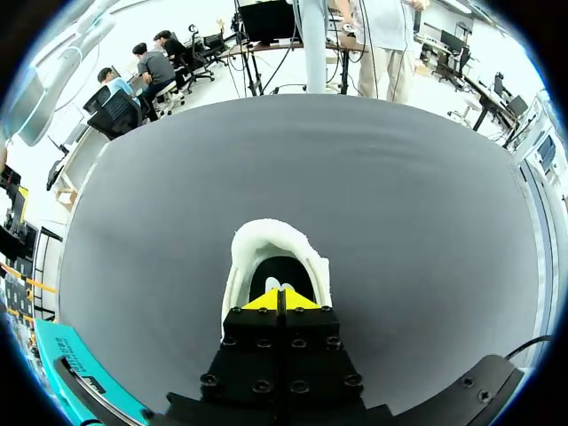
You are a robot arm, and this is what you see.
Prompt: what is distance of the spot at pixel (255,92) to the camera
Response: Roughly 40.7 in from the viewpoint.

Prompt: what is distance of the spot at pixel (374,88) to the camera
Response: Roughly 35.1 in from the viewpoint.

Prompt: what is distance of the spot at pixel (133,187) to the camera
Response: Roughly 12.4 in from the viewpoint.

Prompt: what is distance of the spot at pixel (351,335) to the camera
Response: Roughly 6.5 in from the viewpoint.

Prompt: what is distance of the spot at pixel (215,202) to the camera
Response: Roughly 10.3 in from the viewpoint.

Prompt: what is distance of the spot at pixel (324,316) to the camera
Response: Roughly 3.0 in from the viewpoint.

